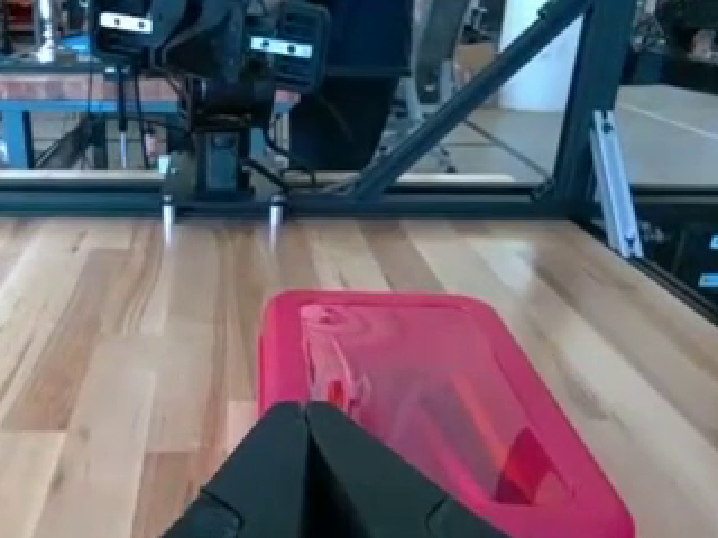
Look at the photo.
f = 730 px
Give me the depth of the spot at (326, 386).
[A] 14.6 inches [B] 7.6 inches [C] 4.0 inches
A
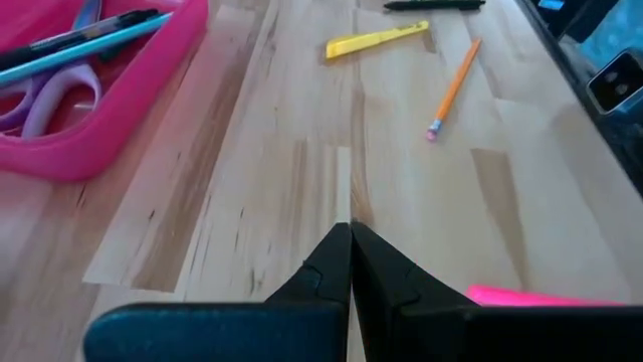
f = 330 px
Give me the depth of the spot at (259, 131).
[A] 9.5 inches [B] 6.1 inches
A
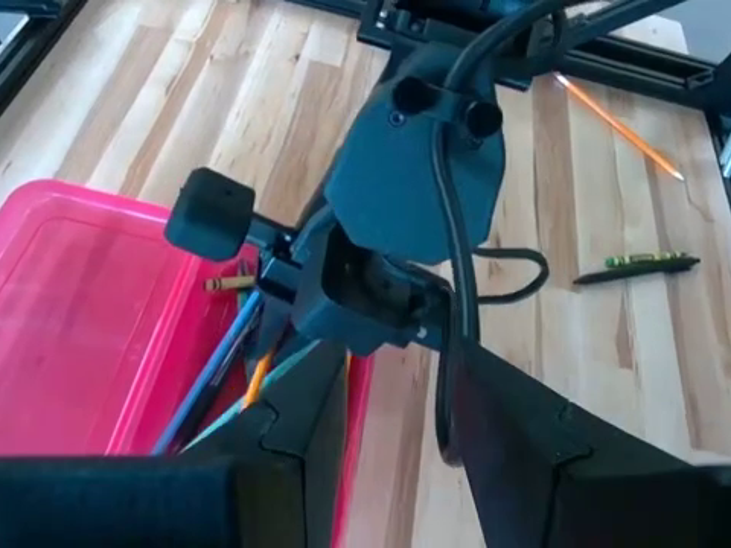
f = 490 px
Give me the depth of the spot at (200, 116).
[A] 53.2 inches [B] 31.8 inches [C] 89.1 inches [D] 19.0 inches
D
